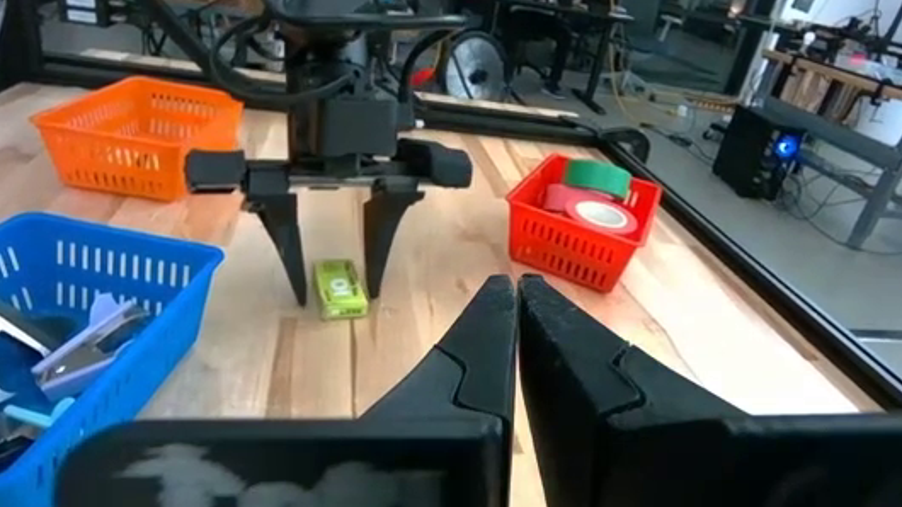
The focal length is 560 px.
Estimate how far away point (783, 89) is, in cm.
353.5
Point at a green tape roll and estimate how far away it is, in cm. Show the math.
Pixel: (591, 174)
Edge pixels: (567, 170), (629, 184)
Span in the image = √((629 − 567)² + (184 − 170)²) = 64 px
Actual span ≈ 5.9 cm
Depth = focal length × actual span ÷ span in the image = 560 × 5.9 ÷ 64 = 51.6 cm
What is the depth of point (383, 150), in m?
0.326
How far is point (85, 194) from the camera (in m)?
0.443
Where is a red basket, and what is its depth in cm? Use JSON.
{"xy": [581, 254], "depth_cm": 45.4}
